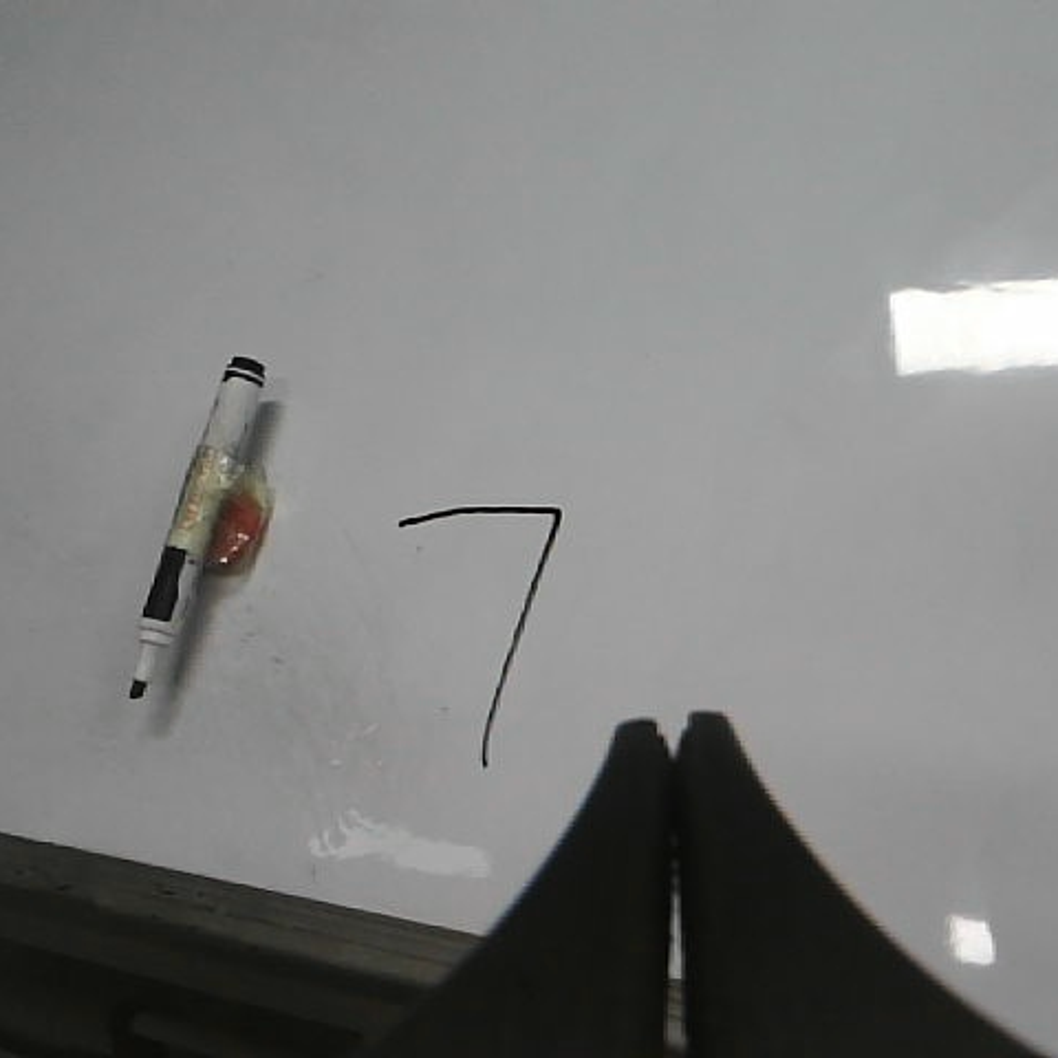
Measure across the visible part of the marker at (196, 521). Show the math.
True size ≈ 13.6 cm
Edge pixels: (137, 697), (250, 360)
Size in the image = sqrt((250 - 137)^2 + (697 - 360)^2) = 355 px
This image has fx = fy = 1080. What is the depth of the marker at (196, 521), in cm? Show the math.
Depth = focal length * true size / size in the image = 1080 * 13.6 / 355 = 41.4 cm
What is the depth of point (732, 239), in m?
0.401
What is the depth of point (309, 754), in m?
0.396
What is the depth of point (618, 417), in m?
0.395
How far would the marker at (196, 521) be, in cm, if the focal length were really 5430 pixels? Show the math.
Depth = focal length * true size / size in the image = 5430 * 13.6 / 355 = 208.0 cm
